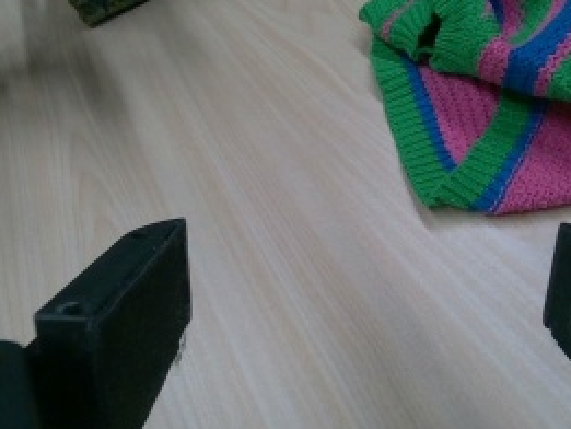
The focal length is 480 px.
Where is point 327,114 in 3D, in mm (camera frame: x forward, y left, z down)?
(268, -24, -56)

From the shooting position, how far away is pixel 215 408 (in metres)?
0.193

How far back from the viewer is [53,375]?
6.6 cm

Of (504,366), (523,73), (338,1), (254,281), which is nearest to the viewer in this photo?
(504,366)

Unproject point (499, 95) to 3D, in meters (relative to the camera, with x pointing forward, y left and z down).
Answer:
(0.227, -0.106, -0.059)

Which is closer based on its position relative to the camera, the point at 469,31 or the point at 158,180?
the point at 469,31

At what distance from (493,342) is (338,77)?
17.6cm

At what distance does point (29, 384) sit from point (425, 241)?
0.174m

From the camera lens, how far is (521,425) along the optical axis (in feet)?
0.515

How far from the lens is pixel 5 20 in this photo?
0.458 metres

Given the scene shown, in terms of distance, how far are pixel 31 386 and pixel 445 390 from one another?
0.150 meters

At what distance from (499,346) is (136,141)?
0.236 metres

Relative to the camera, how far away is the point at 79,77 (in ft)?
1.194

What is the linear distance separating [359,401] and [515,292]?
75mm

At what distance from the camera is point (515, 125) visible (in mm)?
216

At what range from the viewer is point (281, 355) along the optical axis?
0.197 m

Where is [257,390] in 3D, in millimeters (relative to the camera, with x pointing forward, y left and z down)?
(192, 11, 71)

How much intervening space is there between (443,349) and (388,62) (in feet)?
0.527

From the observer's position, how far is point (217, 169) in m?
0.269

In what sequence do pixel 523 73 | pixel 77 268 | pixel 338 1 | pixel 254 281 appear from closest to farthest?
pixel 523 73, pixel 254 281, pixel 77 268, pixel 338 1

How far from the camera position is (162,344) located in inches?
3.27

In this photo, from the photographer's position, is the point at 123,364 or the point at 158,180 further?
the point at 158,180

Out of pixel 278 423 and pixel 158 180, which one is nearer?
pixel 278 423
